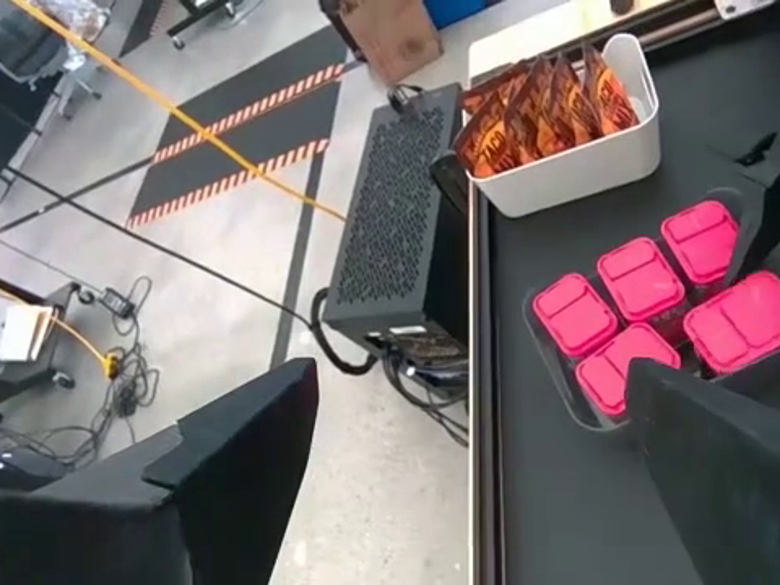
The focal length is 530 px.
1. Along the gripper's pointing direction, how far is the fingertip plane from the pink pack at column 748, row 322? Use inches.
9.1 inches
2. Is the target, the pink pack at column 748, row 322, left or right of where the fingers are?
Right
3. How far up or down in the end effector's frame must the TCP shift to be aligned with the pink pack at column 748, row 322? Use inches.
3.2 inches down
